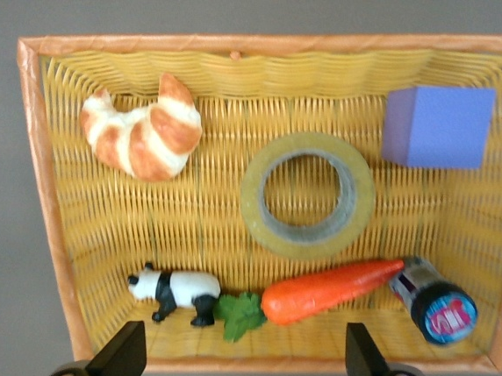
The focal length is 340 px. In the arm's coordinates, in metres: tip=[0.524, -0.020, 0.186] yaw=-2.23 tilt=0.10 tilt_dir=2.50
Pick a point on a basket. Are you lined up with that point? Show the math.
Basket: pixel (262, 88)
Going straight down, the gripper lands at: (256, 241)
Error right in the picture ≈ 0.011 m
Error up in the picture ≈ 0.145 m
Picture right, in the arm's axes = (cos(yaw), sin(yaw)) = (cos(-2.23), sin(-2.23)) = (-0.612, -0.790)
Picture up, in the arm's axes = (-sin(yaw), cos(yaw)) = (0.790, -0.612)
Move = error right × picture right + error up × picture up = 0.011 × (-0.612, -0.790) + 0.145 × (0.790, -0.612) = (0.108, -0.097) m
Goal = tip + move = (0.524, -0.020) + (0.108, -0.097) = (0.632, -0.117) m
Distance to move = √(0.108² + (-0.097)²) = 0.145 m
Lined up (within 0.02 m)? 0.145 ≥ 0.02, so no
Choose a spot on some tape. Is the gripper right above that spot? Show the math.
Tape: pixel (321, 240)
Going straight down, the gripper lands at: (256, 241)
Error right in the picture ≈ 0.059 m
Error up in the picture ≈ 0.012 m
Picture right, in the arm's axes = (cos(yaw), sin(yaw)) = (cos(-2.23), sin(-2.23)) = (-0.612, -0.790)
Picture up, in the arm's axes = (-sin(yaw), cos(yaw)) = (0.790, -0.612)
Move = error right × picture right + error up × picture up = 0.059 × (-0.612, -0.790) + 0.012 × (0.790, -0.612) = (-0.027, -0.054) m
Goal = tip + move = (0.524, -0.020) + (-0.027, -0.054) = (0.497, -0.074) m
Distance to move = √((-0.027)² + (-0.054)²) = 0.060 m
Lined up (within 0.02 m)? 0.060 ≥ 0.02, so no
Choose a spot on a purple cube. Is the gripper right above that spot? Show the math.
Purple cube: pixel (436, 127)
Going straight down, the gripper lands at: (256, 241)
Error right in the picture ≈ 0.144 m
Error up in the picture ≈ 0.105 m
Picture right, in the arm's axes = (cos(yaw), sin(yaw)) = (cos(-2.23), sin(-2.23)) = (-0.612, -0.790)
Picture up, in the arm's axes = (-sin(yaw), cos(yaw)) = (0.790, -0.612)
Move = error right × picture right + error up × picture up = 0.144 × (-0.612, -0.790) + 0.105 × (0.790, -0.612) = (-0.005, -0.178) m
Goal = tip + move = (0.524, -0.020) + (-0.005, -0.178) = (0.519, -0.198) m
Distance to move = √((-0.005)² + (-0.178)²) = 0.178 m
Lined up (within 0.02 m)? 0.178 ≥ 0.02, so no
